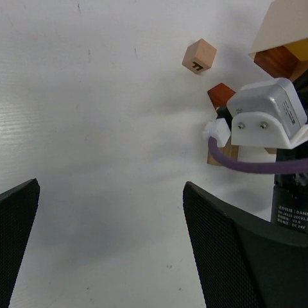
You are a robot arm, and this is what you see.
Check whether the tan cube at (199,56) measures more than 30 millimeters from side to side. Yes
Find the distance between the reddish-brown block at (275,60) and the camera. Approx. 280 millimeters
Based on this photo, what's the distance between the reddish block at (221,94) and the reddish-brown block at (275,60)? Approx. 86 millimeters
